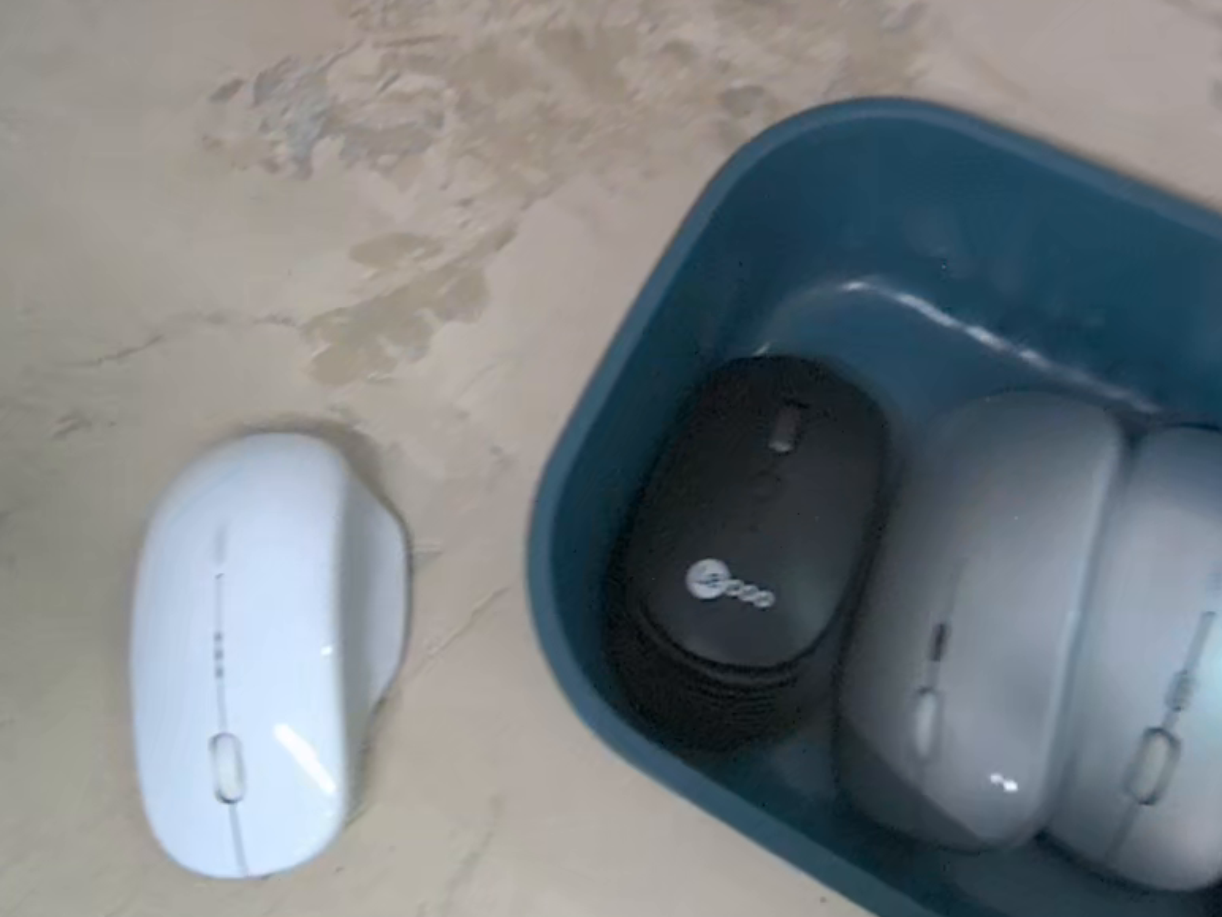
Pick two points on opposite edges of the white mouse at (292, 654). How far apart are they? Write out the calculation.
Physical span ≈ 6.8 cm
Edges: (132, 654), (401, 654)
Apparent span = 401 − 132 = 269 px
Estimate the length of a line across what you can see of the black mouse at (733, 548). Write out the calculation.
Physical span ≈ 6.0 cm
Edges: (631, 517), (859, 588)
Apparent span = √((859 − 631)² + (588 − 517)²) = 239 px
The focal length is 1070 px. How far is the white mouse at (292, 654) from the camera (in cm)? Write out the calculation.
Depth = focal length × physical span / apparent span = 1070 × 6.8 / 269 = 27.0 cm
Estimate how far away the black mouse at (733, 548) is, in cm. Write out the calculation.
Depth = focal length × physical span / apparent span = 1070 × 6.0 / 239 = 26.9 cm
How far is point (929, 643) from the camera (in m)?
0.254
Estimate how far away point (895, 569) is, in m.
0.268
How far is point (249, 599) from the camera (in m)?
0.274
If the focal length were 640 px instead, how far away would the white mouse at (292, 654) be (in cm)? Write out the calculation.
Depth = focal length × physical span / apparent span = 640 × 6.8 / 269 = 16.2 cm
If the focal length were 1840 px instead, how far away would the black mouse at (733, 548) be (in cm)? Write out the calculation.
Depth = focal length × physical span / apparent span = 1840 × 6.0 / 239 = 46.2 cm
